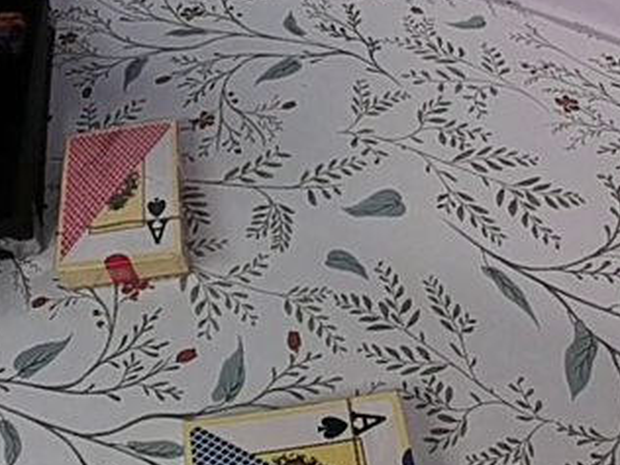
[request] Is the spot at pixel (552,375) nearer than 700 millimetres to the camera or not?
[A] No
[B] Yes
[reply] B
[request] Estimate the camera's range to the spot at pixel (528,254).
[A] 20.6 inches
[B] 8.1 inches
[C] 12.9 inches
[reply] C
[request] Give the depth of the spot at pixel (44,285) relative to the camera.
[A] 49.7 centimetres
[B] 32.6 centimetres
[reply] B
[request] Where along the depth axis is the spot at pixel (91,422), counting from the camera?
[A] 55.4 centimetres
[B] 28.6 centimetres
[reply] B
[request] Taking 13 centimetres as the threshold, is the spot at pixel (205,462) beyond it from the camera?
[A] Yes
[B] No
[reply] A
